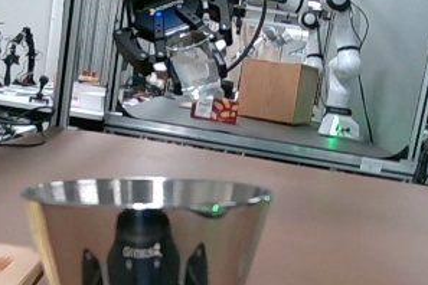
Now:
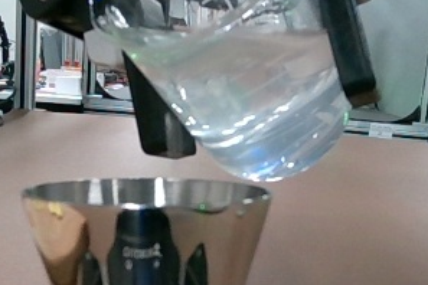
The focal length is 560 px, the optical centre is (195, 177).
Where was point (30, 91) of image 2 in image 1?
[66, 110]
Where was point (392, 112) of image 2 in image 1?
[385, 148]
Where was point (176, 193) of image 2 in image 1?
moved
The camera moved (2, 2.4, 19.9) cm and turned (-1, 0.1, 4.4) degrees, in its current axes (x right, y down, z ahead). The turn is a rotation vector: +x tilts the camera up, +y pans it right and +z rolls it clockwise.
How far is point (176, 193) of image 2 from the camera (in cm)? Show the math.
In image 1: it moved, so can't triangulate
Estimated depth ≈ 16.6 cm
